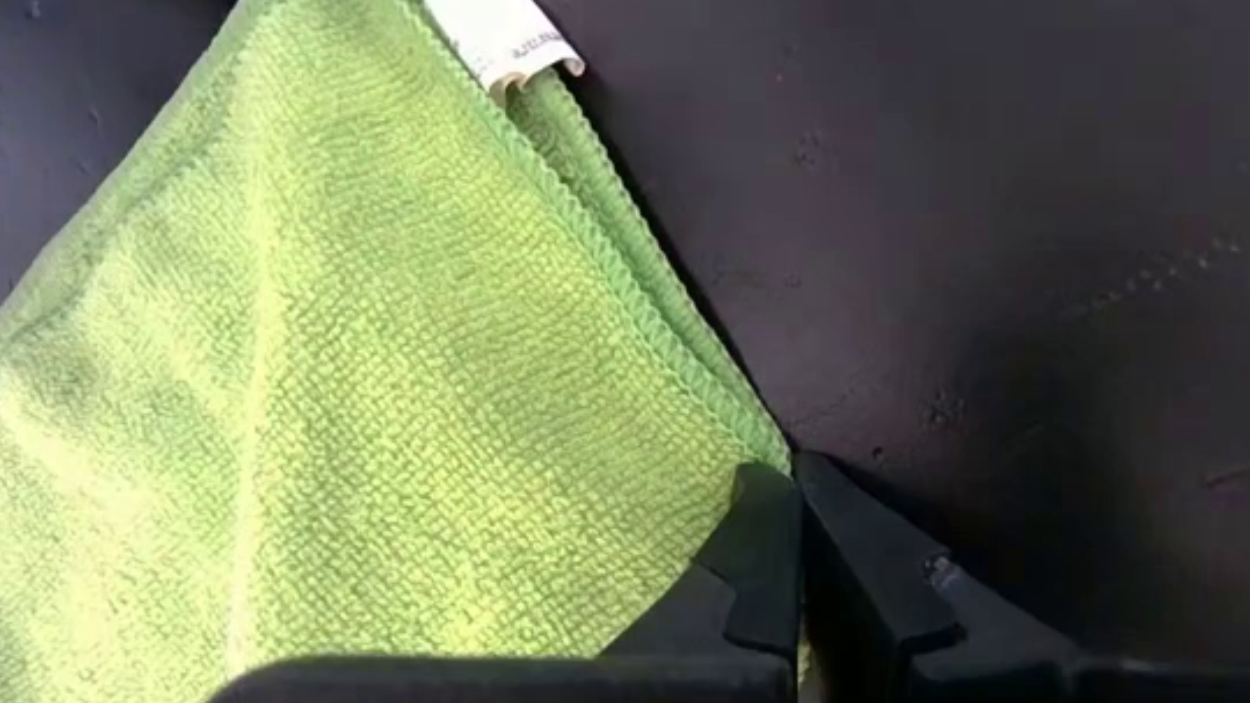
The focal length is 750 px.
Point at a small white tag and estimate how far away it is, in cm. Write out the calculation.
Pixel: (504, 35)
Opposite edges: (462, 61), (534, 2)
Span in pixels = sqrt((534 - 462)**2 + (61 - 2)**2) = 93 px
Physical span ~ 1.3 cm
Depth = focal length * physical span / span in pixels = 750 * 1.3 / 93 = 10.5 cm
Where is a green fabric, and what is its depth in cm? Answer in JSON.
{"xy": [374, 416], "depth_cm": 10.8}
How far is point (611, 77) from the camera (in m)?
0.101
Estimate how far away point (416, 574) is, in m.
0.106
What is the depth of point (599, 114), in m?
0.101
